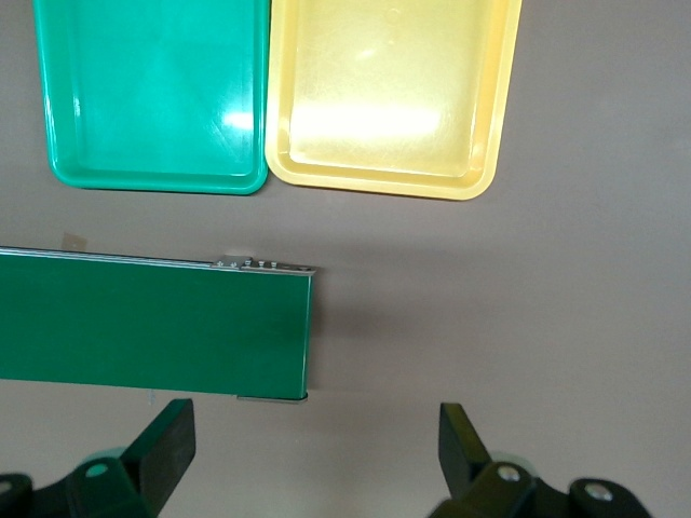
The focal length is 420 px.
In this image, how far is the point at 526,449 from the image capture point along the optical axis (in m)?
0.576

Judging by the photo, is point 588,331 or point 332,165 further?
point 588,331

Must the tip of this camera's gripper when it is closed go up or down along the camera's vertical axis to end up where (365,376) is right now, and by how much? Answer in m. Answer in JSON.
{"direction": "down", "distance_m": 0.094}

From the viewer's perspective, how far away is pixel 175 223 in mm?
517

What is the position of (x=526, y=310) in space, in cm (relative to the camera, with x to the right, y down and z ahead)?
(23.0, 6.4, 53.8)

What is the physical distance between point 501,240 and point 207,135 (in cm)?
38.0

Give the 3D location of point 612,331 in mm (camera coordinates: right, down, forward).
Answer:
(347, 93, 544)

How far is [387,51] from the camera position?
1.567ft

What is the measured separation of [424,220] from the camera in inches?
20.30

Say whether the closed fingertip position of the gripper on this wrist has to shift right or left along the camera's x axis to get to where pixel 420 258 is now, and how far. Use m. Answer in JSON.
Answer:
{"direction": "right", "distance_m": 0.101}

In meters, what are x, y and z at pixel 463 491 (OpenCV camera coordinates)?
(0.032, 0.064, 0.115)

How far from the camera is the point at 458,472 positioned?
0.122m

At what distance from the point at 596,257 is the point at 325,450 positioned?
440 mm

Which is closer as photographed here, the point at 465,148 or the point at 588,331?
the point at 465,148

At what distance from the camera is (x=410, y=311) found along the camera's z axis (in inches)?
21.18

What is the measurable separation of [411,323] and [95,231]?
1.365 feet

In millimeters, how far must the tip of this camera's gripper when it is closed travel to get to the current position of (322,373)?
402

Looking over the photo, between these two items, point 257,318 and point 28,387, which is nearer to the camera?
point 257,318

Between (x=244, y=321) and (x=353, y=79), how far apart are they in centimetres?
30.5

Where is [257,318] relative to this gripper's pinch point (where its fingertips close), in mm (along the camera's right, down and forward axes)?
(-91, 6, 307)

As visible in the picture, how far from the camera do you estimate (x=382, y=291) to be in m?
0.533

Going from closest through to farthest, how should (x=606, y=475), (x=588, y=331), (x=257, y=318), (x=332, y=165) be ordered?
(x=257, y=318), (x=332, y=165), (x=588, y=331), (x=606, y=475)

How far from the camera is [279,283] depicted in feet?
1.514

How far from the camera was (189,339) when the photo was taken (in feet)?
1.553

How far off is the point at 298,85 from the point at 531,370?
1.536 ft

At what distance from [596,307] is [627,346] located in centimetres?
7.3

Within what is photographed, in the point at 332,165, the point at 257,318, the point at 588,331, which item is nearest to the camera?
the point at 257,318
